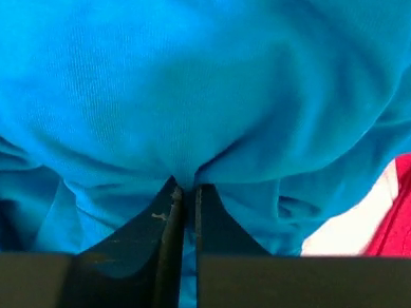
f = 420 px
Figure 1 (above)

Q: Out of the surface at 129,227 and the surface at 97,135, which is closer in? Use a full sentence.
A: Between the surface at 97,135 and the surface at 129,227, the nearer to the camera turns out to be the surface at 129,227.
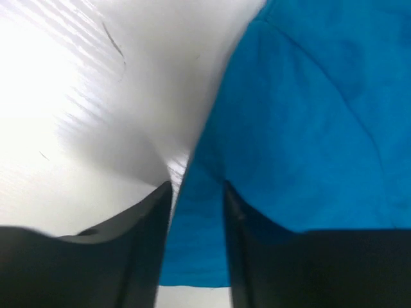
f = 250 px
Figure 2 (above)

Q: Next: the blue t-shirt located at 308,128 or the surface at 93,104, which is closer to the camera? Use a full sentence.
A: The blue t-shirt located at 308,128 and the surface at 93,104 differ in depth, and the closer of them is the surface at 93,104.
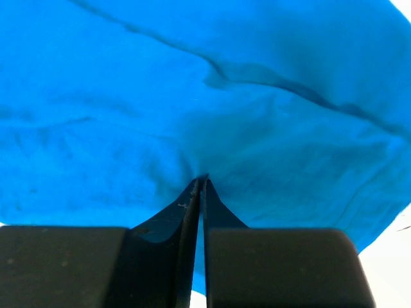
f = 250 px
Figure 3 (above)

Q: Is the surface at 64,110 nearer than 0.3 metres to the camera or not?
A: Yep
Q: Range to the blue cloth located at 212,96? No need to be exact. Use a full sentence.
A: The depth of the blue cloth located at 212,96 is 0.14 metres.
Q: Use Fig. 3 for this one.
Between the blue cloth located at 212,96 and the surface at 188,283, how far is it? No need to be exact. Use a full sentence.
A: The distance separating the surface at 188,283 and the blue cloth located at 212,96 is roughly 0.09 metres.
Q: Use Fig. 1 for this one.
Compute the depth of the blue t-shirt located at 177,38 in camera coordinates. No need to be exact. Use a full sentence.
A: In camera coordinates, the blue t-shirt located at 177,38 has a depth of 0.11 metres.
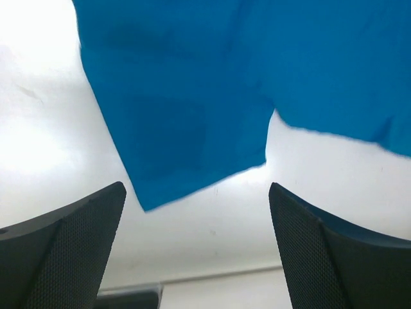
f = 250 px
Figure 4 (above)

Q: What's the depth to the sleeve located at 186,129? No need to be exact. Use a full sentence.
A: The estimated depth of the sleeve located at 186,129 from the camera is 0.27 metres.
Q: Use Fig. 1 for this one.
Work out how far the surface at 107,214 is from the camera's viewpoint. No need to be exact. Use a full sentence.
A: The depth of the surface at 107,214 is 0.14 metres.
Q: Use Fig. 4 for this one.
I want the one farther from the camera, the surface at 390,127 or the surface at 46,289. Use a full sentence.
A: Of the surface at 390,127 and the surface at 46,289, the more remote from the camera is the surface at 390,127.
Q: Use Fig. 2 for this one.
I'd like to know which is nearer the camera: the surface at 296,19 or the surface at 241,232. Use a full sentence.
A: Of the surface at 241,232 and the surface at 296,19, the one nearer the lens is the surface at 241,232.
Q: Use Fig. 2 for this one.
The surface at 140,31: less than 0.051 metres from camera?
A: Nope
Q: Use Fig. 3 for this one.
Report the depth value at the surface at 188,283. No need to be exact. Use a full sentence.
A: Along the camera's viewing axis, the surface at 188,283 is 0.08 metres out.
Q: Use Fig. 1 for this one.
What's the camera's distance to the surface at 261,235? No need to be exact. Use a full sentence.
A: From the lens, the surface at 261,235 is about 0.14 metres away.
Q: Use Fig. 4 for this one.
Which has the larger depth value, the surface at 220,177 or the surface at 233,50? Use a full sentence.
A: Between the surface at 220,177 and the surface at 233,50, the more distant from the lens is the surface at 220,177.
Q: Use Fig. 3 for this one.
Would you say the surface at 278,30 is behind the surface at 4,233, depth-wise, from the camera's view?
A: Yep
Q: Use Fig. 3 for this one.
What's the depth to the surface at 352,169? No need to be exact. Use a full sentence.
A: The distance from the camera to the surface at 352,169 is 0.15 metres.
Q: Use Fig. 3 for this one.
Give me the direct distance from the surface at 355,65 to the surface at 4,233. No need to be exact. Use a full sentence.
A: A string stretched from the surface at 355,65 to the surface at 4,233 would measure 0.16 metres.
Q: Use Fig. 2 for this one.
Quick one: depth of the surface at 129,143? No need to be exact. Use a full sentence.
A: The depth at the surface at 129,143 is 0.13 metres.
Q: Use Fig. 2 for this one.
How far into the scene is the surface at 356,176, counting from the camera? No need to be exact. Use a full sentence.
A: Judging by eye, the surface at 356,176 is 0.17 metres from the camera.
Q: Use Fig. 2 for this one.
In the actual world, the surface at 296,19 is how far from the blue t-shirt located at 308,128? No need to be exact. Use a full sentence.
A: From the surface at 296,19 to the blue t-shirt located at 308,128 it is 0.06 metres.
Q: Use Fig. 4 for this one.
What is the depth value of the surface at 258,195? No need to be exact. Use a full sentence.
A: The depth at the surface at 258,195 is 0.35 metres.
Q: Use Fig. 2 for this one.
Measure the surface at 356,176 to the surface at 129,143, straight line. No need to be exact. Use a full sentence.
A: The 3D distance between the surface at 356,176 and the surface at 129,143 comes to 0.15 metres.
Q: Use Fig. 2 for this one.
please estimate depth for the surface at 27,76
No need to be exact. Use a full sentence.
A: The depth at the surface at 27,76 is 0.11 metres.
